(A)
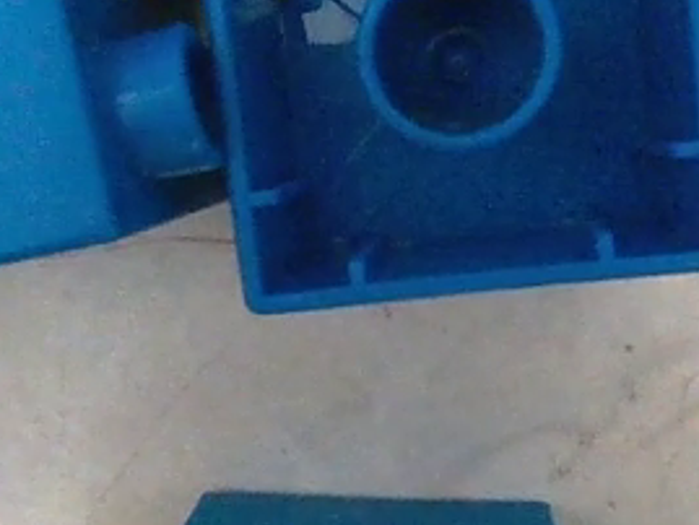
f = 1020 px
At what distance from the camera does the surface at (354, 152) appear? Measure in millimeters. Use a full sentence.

The picture puts the surface at (354, 152) at a depth of 87 mm.

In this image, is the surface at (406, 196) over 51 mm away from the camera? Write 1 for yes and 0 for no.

1

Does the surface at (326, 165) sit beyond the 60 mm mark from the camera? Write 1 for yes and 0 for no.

1

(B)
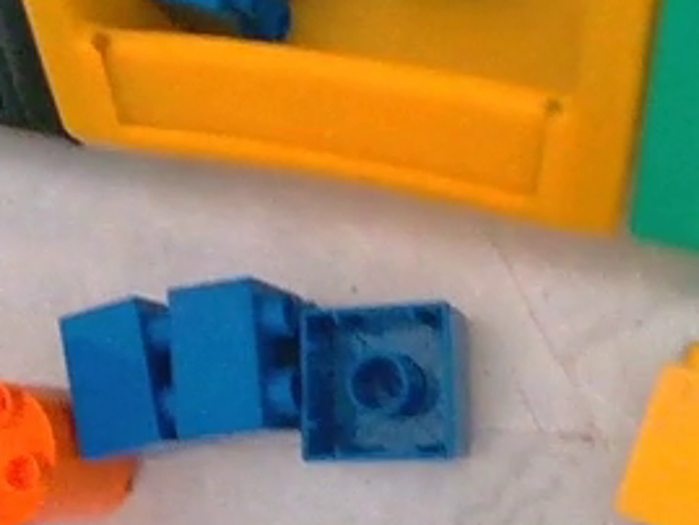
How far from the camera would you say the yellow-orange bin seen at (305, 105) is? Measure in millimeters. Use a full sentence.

The depth of the yellow-orange bin seen at (305, 105) is 198 mm.

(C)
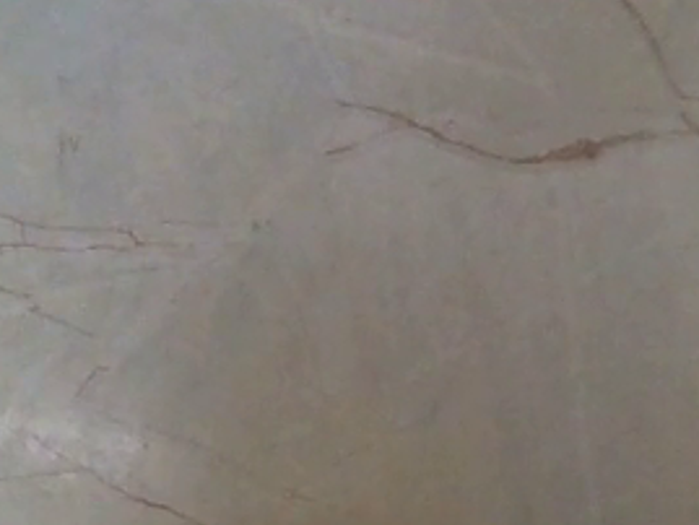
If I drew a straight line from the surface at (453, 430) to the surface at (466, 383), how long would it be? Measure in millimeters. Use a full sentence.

A string stretched from the surface at (453, 430) to the surface at (466, 383) would measure 5 mm.

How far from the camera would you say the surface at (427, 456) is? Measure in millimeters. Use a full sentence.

The z-distance from the camera to the surface at (427, 456) is 107 mm.

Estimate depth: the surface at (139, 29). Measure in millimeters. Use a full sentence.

From the viewpoint of this photo, the surface at (139, 29) is 103 mm away.

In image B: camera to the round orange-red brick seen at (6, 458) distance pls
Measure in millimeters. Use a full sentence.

The distance from the camera to the round orange-red brick seen at (6, 458) is 207 mm.

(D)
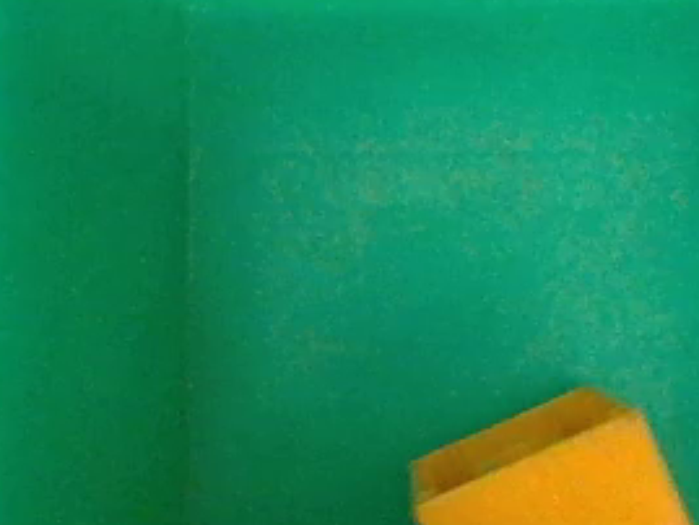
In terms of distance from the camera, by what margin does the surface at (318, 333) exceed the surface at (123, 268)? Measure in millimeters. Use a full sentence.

How much farther the surface at (318, 333) is than the surface at (123, 268) from the camera: 33 mm.

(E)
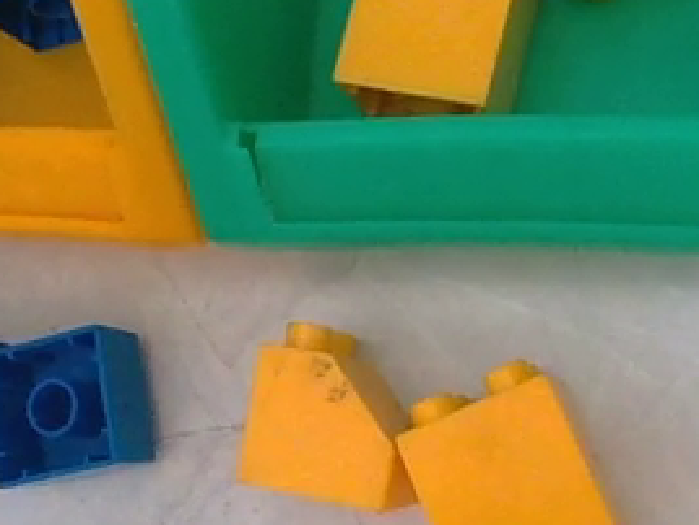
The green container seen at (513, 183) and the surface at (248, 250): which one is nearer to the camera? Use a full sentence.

Comparing how far the green container seen at (513, 183) and the surface at (248, 250) are from the camera, the nearer is the green container seen at (513, 183).

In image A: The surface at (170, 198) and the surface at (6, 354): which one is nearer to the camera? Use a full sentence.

Of the surface at (170, 198) and the surface at (6, 354), the shallower in depth is the surface at (170, 198).

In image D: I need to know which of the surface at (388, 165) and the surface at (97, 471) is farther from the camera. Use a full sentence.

Ranking the surface at (388, 165) and the surface at (97, 471) by depth, the farther comes out as the surface at (388, 165).

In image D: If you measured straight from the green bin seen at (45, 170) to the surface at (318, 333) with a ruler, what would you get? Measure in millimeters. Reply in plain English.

Straight-line distance, the green bin seen at (45, 170) to the surface at (318, 333): 67 mm.

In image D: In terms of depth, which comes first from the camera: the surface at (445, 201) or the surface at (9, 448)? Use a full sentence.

Measured from the camera, the closer of the surface at (445, 201) and the surface at (9, 448) is the surface at (9, 448).

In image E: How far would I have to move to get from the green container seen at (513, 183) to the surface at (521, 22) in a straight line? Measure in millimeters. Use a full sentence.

The direct distance between the green container seen at (513, 183) and the surface at (521, 22) works out to 44 mm.

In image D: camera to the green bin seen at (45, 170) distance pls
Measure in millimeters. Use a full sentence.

The distance from the camera to the green bin seen at (45, 170) is 107 mm.

